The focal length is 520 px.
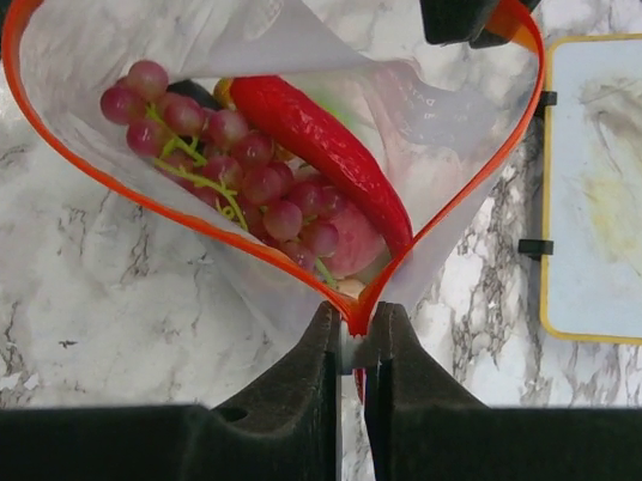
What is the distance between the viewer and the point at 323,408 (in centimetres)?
7.5

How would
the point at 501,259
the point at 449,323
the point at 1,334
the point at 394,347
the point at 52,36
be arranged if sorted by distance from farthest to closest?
the point at 501,259, the point at 449,323, the point at 52,36, the point at 1,334, the point at 394,347

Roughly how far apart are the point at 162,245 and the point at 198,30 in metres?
0.153

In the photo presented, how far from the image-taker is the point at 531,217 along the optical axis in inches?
19.14

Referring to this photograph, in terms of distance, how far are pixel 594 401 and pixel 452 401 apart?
511 millimetres

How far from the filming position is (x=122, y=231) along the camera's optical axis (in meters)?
0.339

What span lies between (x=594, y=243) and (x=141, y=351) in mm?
375

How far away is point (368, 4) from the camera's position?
1.440ft

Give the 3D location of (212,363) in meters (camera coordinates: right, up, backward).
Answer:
(-0.069, -0.080, -0.349)

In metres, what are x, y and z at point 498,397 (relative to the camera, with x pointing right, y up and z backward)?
(0.158, -0.140, -0.442)

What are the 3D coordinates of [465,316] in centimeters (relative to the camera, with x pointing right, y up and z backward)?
(12.6, -6.6, -43.8)

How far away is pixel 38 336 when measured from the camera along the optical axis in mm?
313

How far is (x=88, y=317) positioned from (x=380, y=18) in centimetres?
32.3

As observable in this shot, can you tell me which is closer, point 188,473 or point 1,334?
point 188,473

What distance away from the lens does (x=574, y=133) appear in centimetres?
46.5

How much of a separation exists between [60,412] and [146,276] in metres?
0.318

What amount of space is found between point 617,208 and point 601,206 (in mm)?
14

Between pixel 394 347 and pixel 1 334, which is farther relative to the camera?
pixel 1 334

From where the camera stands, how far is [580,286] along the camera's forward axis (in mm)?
434

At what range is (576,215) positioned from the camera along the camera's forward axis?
17.64 inches

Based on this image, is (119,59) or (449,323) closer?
(119,59)

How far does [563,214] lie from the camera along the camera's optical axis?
1.483 feet

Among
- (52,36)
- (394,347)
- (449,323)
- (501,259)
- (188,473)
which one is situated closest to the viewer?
(188,473)
